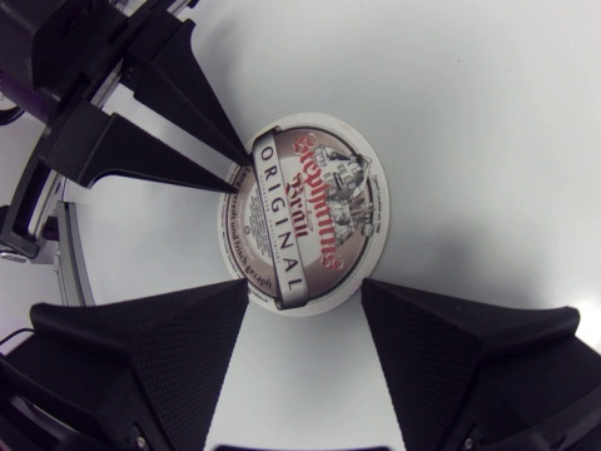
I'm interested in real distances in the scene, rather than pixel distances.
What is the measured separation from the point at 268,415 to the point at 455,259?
135mm

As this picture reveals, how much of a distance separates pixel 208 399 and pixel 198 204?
5.03 inches

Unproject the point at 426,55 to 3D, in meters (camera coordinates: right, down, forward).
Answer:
(0.058, -0.078, 0.105)

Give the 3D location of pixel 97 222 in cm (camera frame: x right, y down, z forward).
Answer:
(-27.4, 0.0, 31.4)

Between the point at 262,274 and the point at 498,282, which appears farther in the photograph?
the point at 262,274

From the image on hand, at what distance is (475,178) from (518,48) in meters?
0.068

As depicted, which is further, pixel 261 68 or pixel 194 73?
pixel 261 68

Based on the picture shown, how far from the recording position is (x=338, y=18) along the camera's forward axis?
0.430 feet

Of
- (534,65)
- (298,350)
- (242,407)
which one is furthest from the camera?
(242,407)

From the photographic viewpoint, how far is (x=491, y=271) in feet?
0.294

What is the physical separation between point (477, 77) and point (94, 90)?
16.6cm

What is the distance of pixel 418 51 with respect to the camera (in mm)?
107

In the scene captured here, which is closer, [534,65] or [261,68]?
[534,65]

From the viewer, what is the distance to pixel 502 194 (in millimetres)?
88

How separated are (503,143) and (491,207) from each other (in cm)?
2.6

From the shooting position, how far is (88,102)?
3.23 inches

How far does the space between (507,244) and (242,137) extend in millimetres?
149

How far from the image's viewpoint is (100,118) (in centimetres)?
8.6

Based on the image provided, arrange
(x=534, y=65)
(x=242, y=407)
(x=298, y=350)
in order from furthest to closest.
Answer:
(x=242, y=407), (x=298, y=350), (x=534, y=65)

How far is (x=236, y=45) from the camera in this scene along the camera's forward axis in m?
0.177

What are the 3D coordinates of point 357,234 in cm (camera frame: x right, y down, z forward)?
(2.4, 0.4, 12.1)

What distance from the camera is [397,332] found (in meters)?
0.088

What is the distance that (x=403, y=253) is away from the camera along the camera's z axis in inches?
4.32
